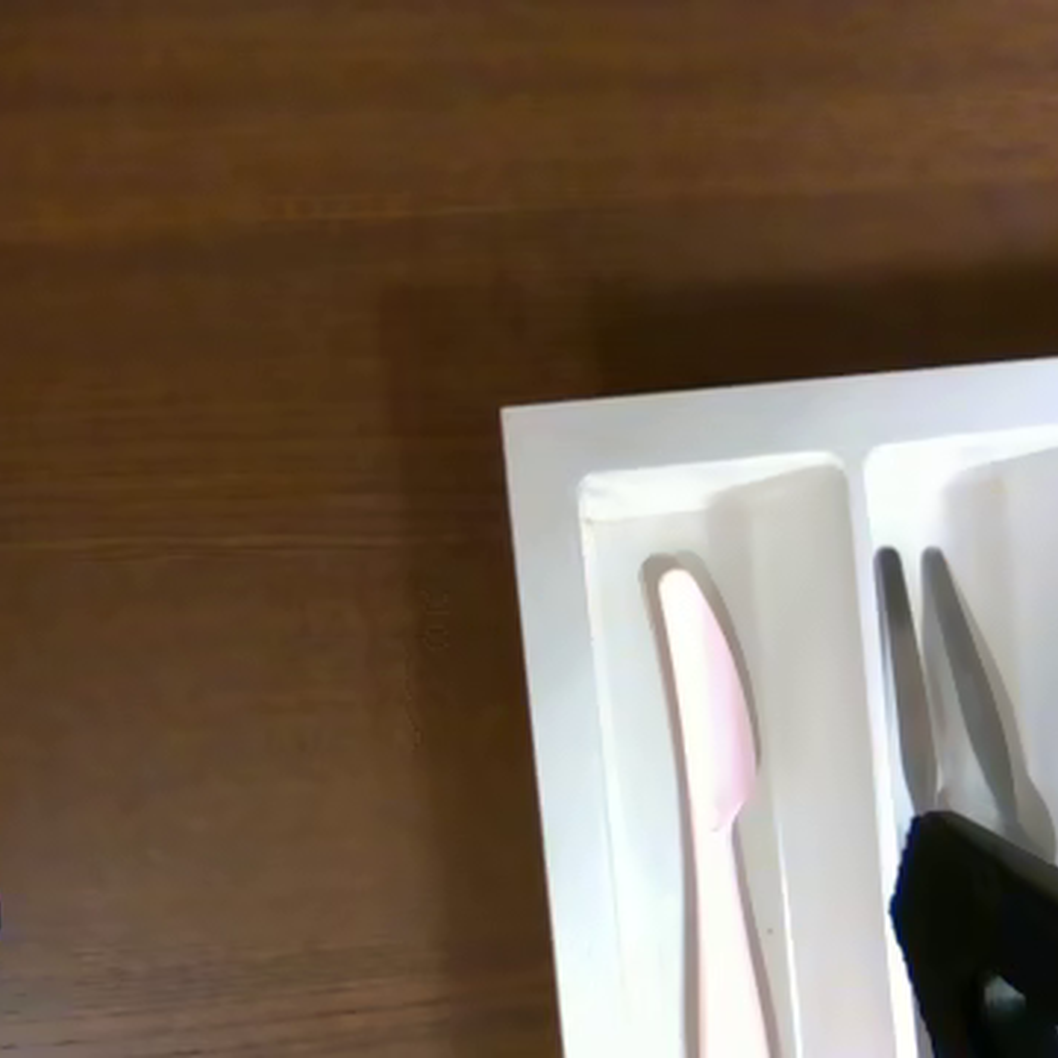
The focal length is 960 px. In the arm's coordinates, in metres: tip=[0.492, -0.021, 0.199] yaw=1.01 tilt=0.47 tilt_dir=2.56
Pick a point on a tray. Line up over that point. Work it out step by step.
Tray: pixel (545, 677)
Where the gripper would land: (441, 650)
Offset right in the picture ≈ 0.029 m
Offset up in the picture ≈ -0.002 m
Picture right, in the arm's axes = (cos(yaw), sin(yaw)) = (cos(1.01), sin(1.01)) = (0.532, 0.847)
Picture up, in the arm's axes = (-sin(yaw), cos(yaw)) = (-0.847, 0.532)
Move = offset right · picture right + offset up · picture up = 0.029 · (0.532, 0.847) + (-0.002) · (-0.847, 0.532) = (0.017, 0.023) m
New position = tip + move = (0.492, -0.021) + (0.017, 0.023) = (0.509, 0.002) m
Length of the move = √(0.017² + 0.023²) = 0.029 m
Lined up before moving (within 0.02 m)? 0.029 ≥ 0.02, so no
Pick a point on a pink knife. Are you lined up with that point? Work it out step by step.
Pink knife: pixel (712, 768)
Where the gripper would land: (441, 650)
Offset right in the picture ≈ 0.087 m
Offset up in the picture ≈ -0.036 m
Picture right, in the arm's axes = (cos(yaw), sin(yaw)) = (cos(1.01), sin(1.01)) = (0.532, 0.847)
Picture up, in the arm's axes = (-sin(yaw), cos(yaw)) = (-0.847, 0.532)
Move = offset right · picture right + offset up · picture up = 0.087 · (0.532, 0.847) + (-0.036) · (-0.847, 0.532) = (0.077, 0.055) m
New position = tip + move = (0.492, -0.021) + (0.077, 0.055) = (0.569, 0.034) m
Length of the move = √(0.077² + 0.055²) = 0.095 m
Lined up (within 0.02 m)? 0.095 ≥ 0.02, so no
